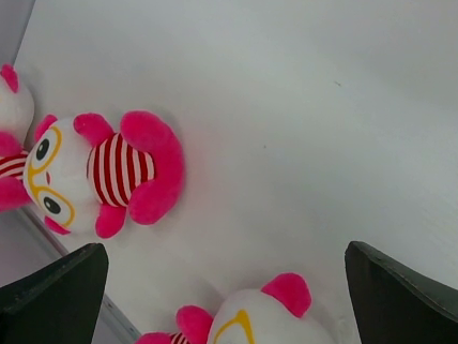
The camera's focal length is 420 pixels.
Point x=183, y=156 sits 0.444m from the camera.
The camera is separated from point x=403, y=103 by 0.336m.
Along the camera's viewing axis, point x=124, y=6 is 0.487m out.
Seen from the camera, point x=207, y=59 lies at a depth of 0.430m.
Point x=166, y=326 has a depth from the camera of 0.459m.
